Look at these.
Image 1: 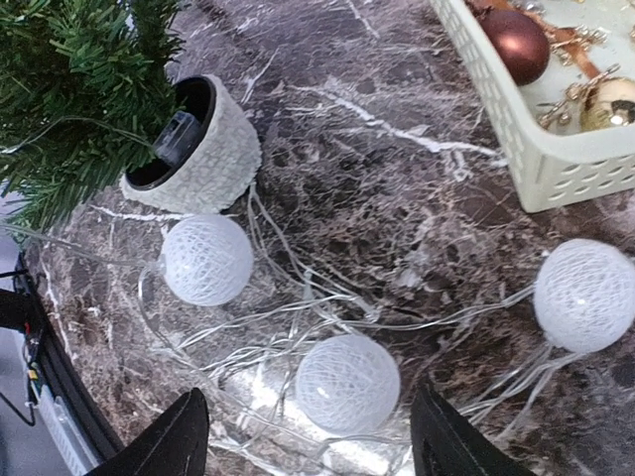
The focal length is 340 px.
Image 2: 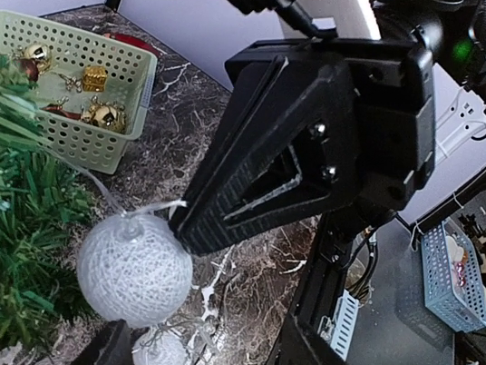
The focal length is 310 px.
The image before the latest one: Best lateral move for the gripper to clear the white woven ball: left.
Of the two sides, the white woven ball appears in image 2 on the left.
